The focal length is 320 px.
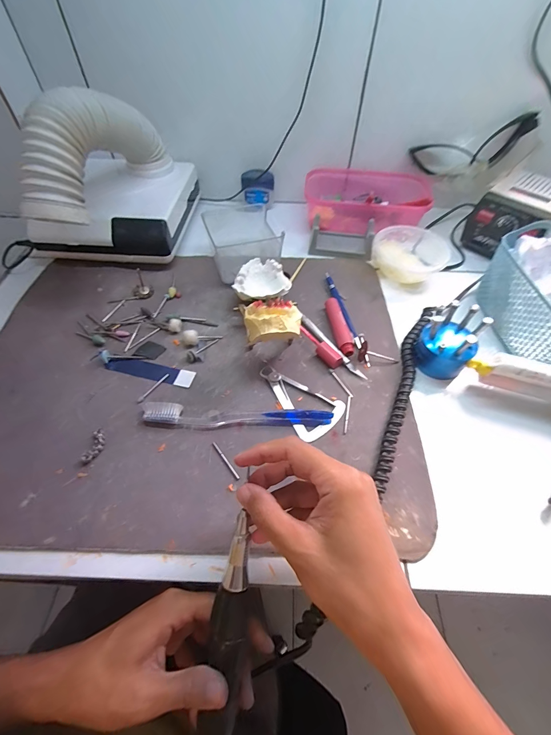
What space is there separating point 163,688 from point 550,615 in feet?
3.396

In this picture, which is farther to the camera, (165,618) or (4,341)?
(4,341)

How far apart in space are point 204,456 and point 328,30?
1.757 ft

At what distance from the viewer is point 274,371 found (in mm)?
358

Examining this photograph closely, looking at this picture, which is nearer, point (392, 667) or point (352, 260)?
point (392, 667)

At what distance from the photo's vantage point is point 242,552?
22.6 cm

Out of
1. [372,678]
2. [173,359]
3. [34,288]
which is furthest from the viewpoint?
[372,678]

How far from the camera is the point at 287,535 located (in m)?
0.193

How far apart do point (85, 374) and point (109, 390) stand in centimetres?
3.9

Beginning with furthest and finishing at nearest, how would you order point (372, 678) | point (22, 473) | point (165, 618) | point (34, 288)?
point (372, 678)
point (34, 288)
point (22, 473)
point (165, 618)

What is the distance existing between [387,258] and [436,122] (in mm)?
264

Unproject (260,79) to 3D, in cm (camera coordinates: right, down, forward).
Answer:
(-3.7, -71.4, 78.6)

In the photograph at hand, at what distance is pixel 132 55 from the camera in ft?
1.723

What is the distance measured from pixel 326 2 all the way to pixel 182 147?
597 millimetres

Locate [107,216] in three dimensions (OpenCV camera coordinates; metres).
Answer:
(-0.229, -0.205, 0.432)

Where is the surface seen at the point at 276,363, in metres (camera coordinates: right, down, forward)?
(0.001, -0.005, 0.371)

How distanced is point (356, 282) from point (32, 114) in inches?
15.94

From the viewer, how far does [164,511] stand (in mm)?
276

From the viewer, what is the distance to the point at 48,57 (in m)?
0.476

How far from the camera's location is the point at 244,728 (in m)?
0.372

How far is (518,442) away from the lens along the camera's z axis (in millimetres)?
323

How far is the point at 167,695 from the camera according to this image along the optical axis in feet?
0.667

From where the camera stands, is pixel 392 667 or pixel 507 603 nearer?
pixel 392 667
